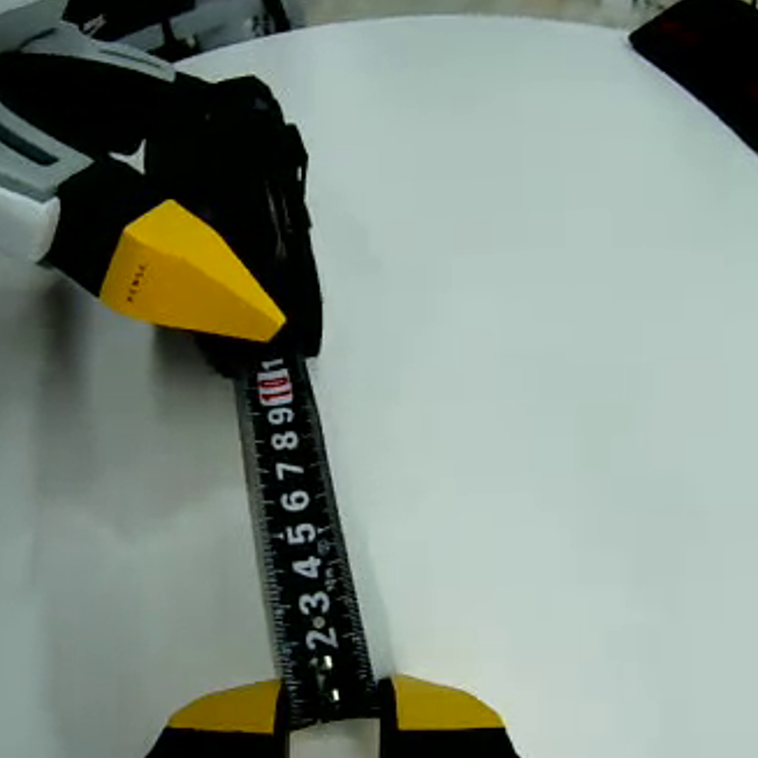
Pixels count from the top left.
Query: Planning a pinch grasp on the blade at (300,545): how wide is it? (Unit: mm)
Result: 20 mm
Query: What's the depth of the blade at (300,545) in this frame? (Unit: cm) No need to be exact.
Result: 12 cm
